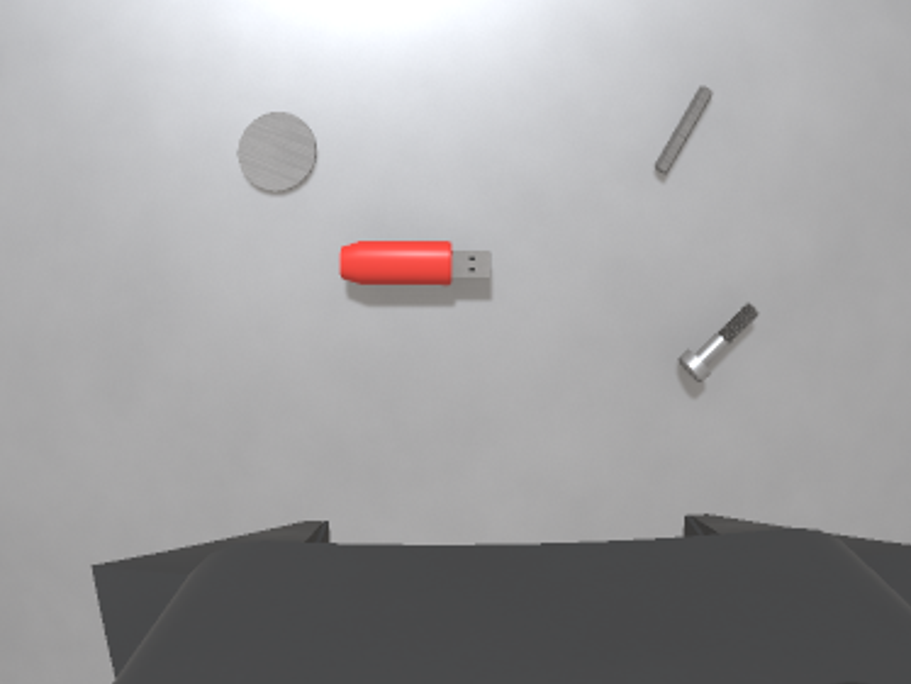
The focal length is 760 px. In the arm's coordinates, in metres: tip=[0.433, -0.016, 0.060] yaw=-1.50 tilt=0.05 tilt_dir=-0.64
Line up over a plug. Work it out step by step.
Plug: at (410, 264)
Going straight down, the gripper lands at: (481, 419)
Offset right in the image ≈ -0.022 m
Offset up in the image ≈ 0.052 m
Image right, in the arm's axes = (cos(yaw), sin(yaw)) = (cos(-1.50), sin(-1.50)) = (0.071, -0.997)
Image up, in the arm's axes = (-sin(yaw), cos(yaw)) = (0.997, 0.071)
Move = offset right × image right + offset up × image up = -0.022 × (0.071, -0.997) + 0.052 × (0.997, 0.071) = (0.050, 0.026) m
Goal = tip + move = (0.433, -0.016) + (0.050, 0.026) = (0.483, 0.010) m
Distance to move = √(0.050² + 0.026²) = 0.056 m
Lined up to begin with (within 0.02 m)? 0.056 ≥ 0.02, so no
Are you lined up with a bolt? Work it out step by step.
Bolt: at (717, 344)
Going straight down, the gripper lands at: (481, 419)
Offset right in the image ≈ 0.077 m
Offset up in the image ≈ 0.025 m
Image right, in the arm's axes = (cos(yaw), sin(yaw)) = (cos(-1.50), sin(-1.50)) = (0.071, -0.997)
Image up, in the arm's axes = (-sin(yaw), cos(yaw)) = (0.997, 0.071)
Move = offset right × image right + offset up × image up = 0.077 × (0.071, -0.997) + 0.025 × (0.997, 0.071) = (0.030, -0.075) m
Goal = tip + move = (0.433, -0.016) + (0.030, -0.075) = (0.463, -0.091) m
Distance to move = √(0.030² + (-0.075)²) = 0.081 m
Lined up (within 0.02 m)? 0.081 ≥ 0.02, so no
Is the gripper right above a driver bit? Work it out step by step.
Driver bit: at (683, 130)
Going straight down, the gripper lands at: (481, 419)
Offset right in the image ≈ 0.067 m
Offset up in the image ≈ 0.095 m
Image right, in the arm's axes = (cos(yaw), sin(yaw)) = (cos(-1.50), sin(-1.50)) = (0.071, -0.997)
Image up, in the arm's axes = (-sin(yaw), cos(yaw)) = (0.997, 0.071)
Move = offset right × image right + offset up × image up = 0.067 × (0.071, -0.997) + 0.095 × (0.997, 0.071) = (0.099, -0.060) m
Goal = tip + move = (0.433, -0.016) + (0.099, -0.060) = (0.532, -0.076) m
Distance to move = √(0.099² + (-0.060)²) = 0.116 m
Lined up (within 0.02 m)? 0.116 ≥ 0.02, so no
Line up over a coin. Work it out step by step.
Coin: at (276, 152)
Going straight down, the gripper lands at: (481, 419)
Offset right in the image ≈ -0.065 m
Offset up in the image ≈ 0.089 m
Image right, in the arm's axes = (cos(yaw), sin(yaw)) = (cos(-1.50), sin(-1.50)) = (0.071, -0.997)
Image up, in the arm's axes = (-sin(yaw), cos(yaw)) = (0.997, 0.071)
Move = offset right × image right + offset up × image up = -0.065 × (0.071, -0.997) + 0.089 × (0.997, 0.071) = (0.084, 0.071) m
Goal = tip + move = (0.433, -0.016) + (0.084, 0.071) = (0.517, 0.055) m
Distance to move = √(0.084² + 0.071²) = 0.110 m
Lined up to begin with (within 0.02 m)? 0.110 ≥ 0.02, so no
